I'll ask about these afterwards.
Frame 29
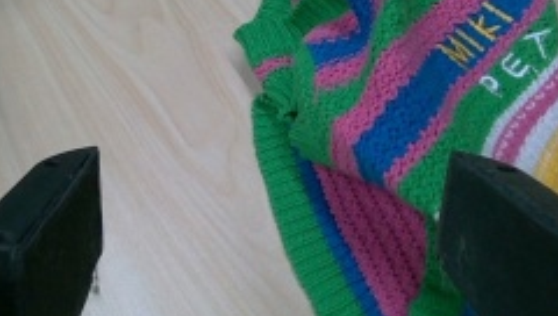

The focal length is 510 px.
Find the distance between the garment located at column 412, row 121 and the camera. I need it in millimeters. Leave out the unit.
170
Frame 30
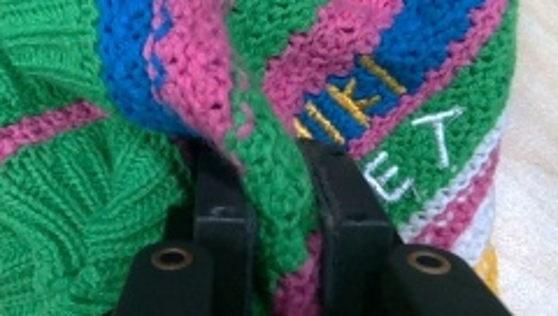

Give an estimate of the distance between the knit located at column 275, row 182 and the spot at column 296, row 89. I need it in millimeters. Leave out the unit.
26
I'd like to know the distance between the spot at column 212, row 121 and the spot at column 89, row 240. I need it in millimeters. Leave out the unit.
33
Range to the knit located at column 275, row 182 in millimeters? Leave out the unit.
79
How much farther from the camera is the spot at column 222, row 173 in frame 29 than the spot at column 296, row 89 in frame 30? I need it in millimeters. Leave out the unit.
138
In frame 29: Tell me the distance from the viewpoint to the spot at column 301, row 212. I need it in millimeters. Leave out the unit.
220
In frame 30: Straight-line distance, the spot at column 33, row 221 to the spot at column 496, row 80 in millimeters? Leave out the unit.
89
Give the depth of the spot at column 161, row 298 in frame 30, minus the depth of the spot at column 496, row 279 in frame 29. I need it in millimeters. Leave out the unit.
-26
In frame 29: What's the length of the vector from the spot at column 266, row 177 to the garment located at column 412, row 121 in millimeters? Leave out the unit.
80
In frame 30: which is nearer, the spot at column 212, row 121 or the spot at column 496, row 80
spot at column 212, row 121
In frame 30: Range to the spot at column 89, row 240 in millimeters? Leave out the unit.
87
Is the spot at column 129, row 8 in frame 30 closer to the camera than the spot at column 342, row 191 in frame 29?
yes
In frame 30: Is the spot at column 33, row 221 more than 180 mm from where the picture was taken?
no
